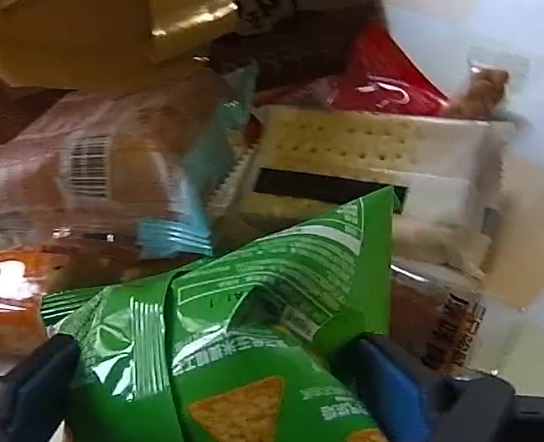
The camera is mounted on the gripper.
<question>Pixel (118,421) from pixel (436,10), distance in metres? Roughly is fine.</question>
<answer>0.26</answer>
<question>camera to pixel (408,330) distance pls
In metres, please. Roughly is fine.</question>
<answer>0.17</answer>
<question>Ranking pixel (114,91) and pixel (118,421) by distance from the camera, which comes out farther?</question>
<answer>pixel (114,91)</answer>
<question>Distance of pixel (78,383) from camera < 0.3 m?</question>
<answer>Yes.</answer>
